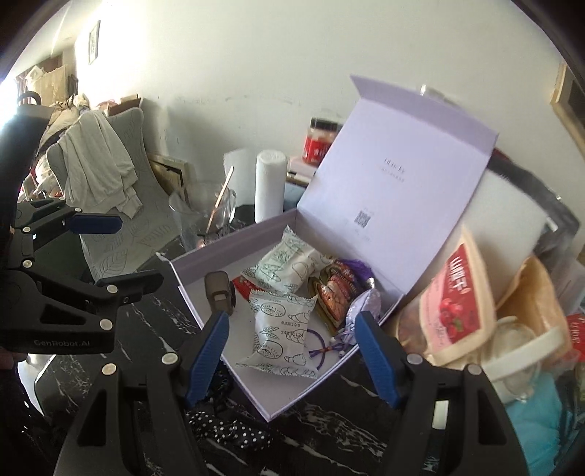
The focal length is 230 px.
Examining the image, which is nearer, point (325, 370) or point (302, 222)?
point (325, 370)

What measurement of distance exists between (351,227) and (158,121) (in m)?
0.958

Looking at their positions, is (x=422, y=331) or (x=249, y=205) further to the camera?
(x=249, y=205)

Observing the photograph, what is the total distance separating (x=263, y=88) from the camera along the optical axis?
472mm

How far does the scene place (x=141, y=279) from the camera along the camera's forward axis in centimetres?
12.4

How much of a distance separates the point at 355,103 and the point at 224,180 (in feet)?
1.686

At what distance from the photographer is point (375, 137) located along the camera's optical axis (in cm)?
28.3

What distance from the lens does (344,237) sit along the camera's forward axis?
1.055 feet

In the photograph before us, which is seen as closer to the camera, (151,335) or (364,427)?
(364,427)

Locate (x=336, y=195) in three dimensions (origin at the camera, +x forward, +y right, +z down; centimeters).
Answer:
(32.7, 6.9, -8.7)

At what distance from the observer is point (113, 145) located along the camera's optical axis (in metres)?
0.584

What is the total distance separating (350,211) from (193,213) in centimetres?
21.3

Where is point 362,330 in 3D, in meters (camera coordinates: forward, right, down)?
(0.102, 0.035, 0.038)

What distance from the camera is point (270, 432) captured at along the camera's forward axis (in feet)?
0.613

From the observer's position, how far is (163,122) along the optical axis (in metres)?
0.721

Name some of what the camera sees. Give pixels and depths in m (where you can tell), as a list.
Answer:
- polka-dot cloth (227, 428): 0.167 m
- purple sachet (361, 305)
- open lavender gift box (292, 399)
- dark small holder (219, 294): 0.259 m

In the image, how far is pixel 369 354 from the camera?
0.089 metres

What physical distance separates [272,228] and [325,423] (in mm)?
290
